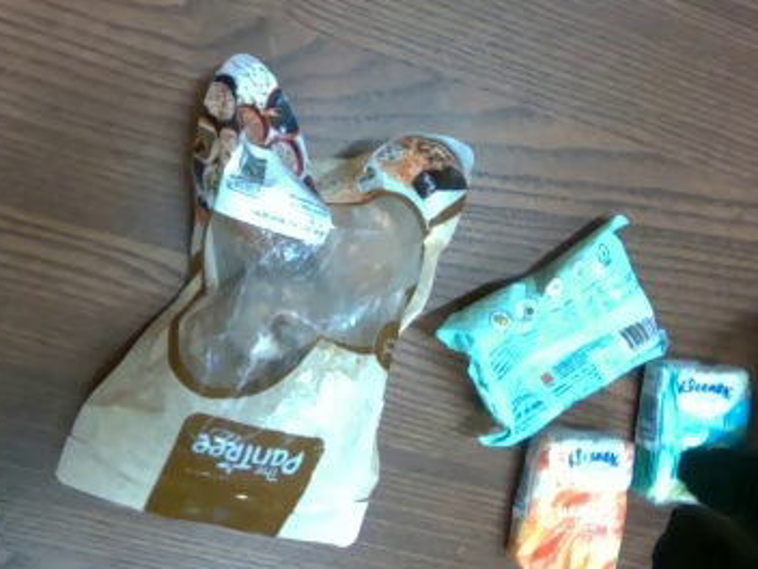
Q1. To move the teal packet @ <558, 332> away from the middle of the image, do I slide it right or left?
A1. right

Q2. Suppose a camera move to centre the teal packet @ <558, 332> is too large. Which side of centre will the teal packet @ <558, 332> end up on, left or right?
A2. left

